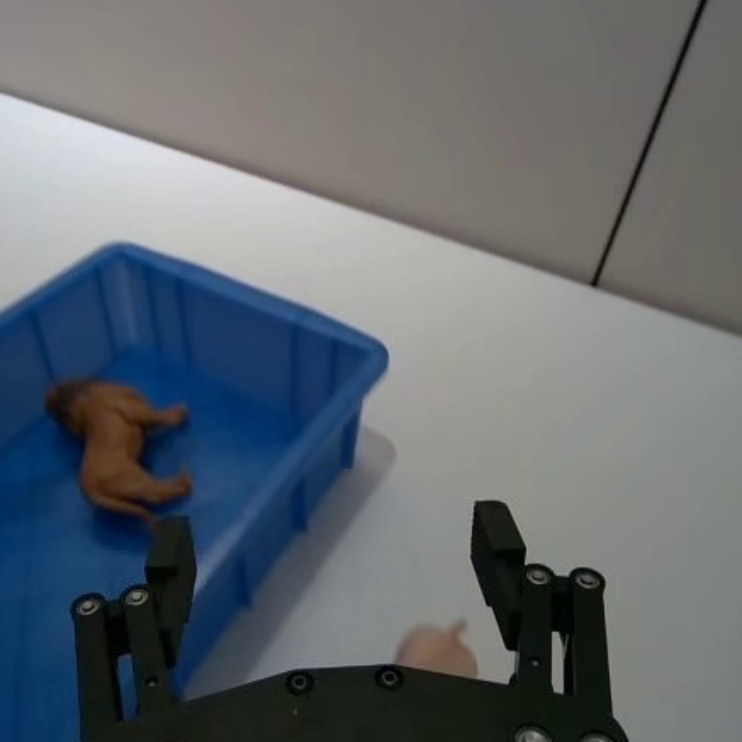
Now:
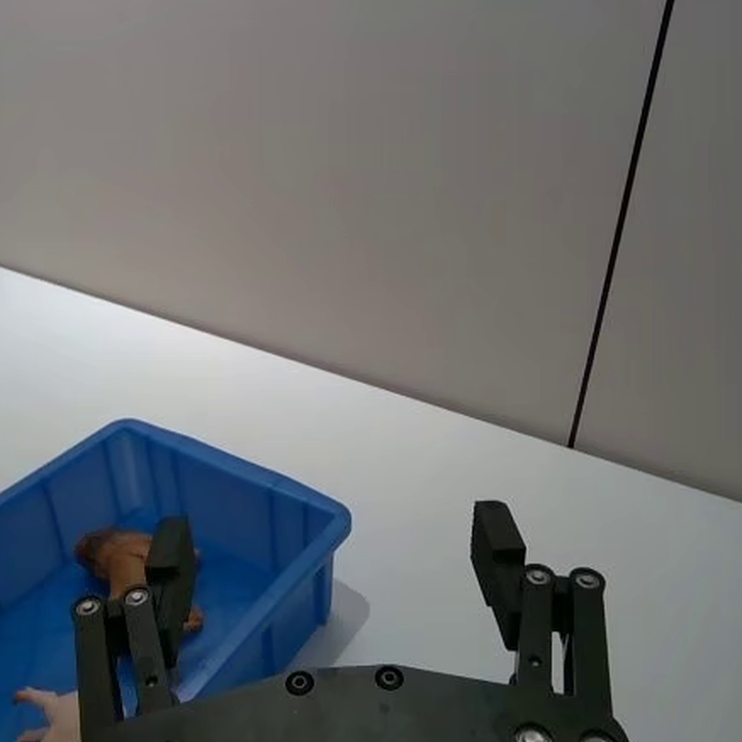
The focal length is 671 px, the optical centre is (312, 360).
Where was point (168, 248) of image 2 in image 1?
[149, 52]
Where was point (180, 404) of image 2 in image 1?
[172, 233]
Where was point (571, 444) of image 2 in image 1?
[595, 282]
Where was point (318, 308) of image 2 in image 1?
[325, 127]
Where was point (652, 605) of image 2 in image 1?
[687, 451]
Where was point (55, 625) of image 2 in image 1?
[54, 468]
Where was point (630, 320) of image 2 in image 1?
[690, 146]
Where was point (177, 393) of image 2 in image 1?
[167, 220]
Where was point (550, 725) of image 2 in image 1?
on the gripper
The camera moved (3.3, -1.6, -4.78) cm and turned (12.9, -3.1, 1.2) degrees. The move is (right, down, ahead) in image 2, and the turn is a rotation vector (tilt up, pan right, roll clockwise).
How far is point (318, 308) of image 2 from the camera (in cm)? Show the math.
Match in image 1: (325, 127)
Lens distortion: small
Corrected for the turn = (325, 127) rotated by (-12.9, 3.1, -1.2) degrees = (357, 286)
Disparity in x = 357 - 318 = 39 px
Pixels from centre = 357 - 312 = 45 px
Depth = (focal length * move right - pixels from centre * move ahead) / disparity = (671 * 3.3 - 45 * (-4.78)) / 39 = (2214.3 - (-215.1)) / 39 = 2429.4 / 39 = 62.3 cm
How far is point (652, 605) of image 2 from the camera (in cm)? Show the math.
Match in image 1: (687, 451)
Lens distortion: small
Corrected for the turn = (687, 451) rotated by (-12.9, 3.1, -1.2) degrees = (764, 609)
Disparity in x = 764 - 652 = 112 px
Pixels from centre = 764 - 312 = 452 px
Depth = (focal length * move right - pixels from centre * move ahead) / disparity = (671 * 3.3 - 452 * (-4.78)) / 112 = (2214.3 - (-2160.56)) / 112 = 4374.86 / 112 = 39.1 cm
